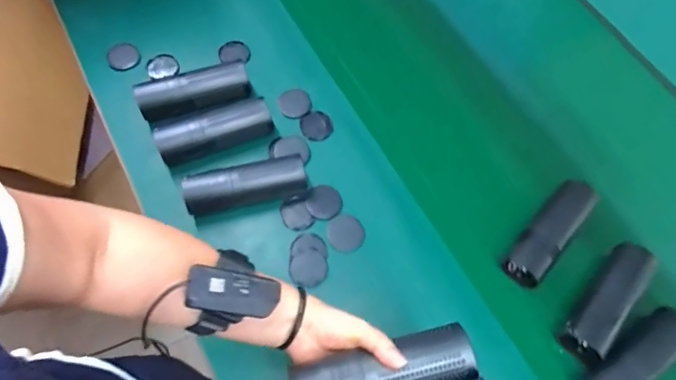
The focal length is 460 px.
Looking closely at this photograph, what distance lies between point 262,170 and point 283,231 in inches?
3.45

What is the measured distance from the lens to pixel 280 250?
2.032ft

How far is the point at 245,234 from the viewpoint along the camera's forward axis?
0.632 meters

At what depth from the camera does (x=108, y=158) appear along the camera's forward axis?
1042mm

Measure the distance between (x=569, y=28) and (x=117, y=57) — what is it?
130.9 cm

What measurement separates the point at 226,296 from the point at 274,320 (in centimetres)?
7.4

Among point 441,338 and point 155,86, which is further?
point 155,86

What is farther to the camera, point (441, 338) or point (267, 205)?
point (267, 205)

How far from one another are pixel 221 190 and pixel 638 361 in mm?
557

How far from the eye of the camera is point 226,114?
2.151ft

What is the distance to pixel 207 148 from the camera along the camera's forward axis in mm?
658

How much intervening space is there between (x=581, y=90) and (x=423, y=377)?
57.15 inches

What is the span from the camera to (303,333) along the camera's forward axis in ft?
1.434

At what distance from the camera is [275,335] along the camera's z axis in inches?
16.56

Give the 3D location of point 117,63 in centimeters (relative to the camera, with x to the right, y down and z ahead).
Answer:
(-35.3, -20.3, 73.5)

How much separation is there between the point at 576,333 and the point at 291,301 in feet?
1.209

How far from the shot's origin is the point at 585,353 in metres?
0.561

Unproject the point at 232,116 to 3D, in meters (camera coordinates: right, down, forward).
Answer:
(-0.151, -0.104, 0.655)

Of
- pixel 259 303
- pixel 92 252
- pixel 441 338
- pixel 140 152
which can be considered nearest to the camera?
pixel 92 252

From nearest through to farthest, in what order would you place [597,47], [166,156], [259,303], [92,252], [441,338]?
[92,252] < [259,303] < [441,338] < [166,156] < [597,47]

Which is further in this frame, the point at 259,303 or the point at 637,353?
the point at 637,353

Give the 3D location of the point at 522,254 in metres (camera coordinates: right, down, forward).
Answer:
(0.244, 0.086, 0.614)

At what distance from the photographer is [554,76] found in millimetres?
1551
